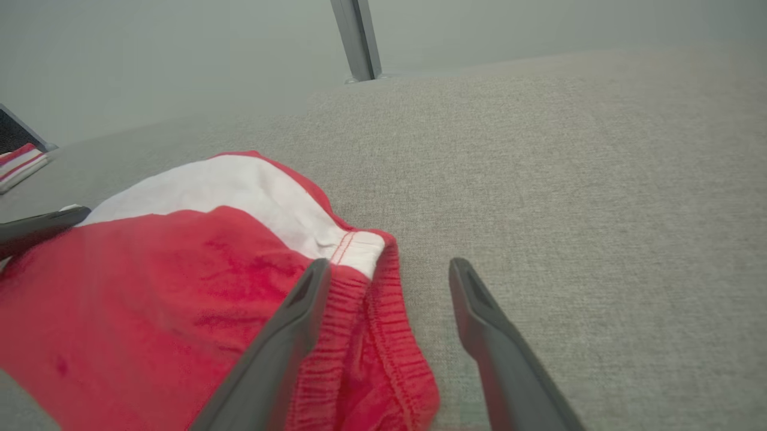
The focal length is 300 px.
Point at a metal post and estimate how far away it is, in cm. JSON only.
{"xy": [359, 38], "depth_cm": 57.8}
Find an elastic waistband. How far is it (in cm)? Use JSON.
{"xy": [365, 335], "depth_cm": 11.8}
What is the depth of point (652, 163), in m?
0.17
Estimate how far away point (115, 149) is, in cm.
35.1
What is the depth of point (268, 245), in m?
0.11
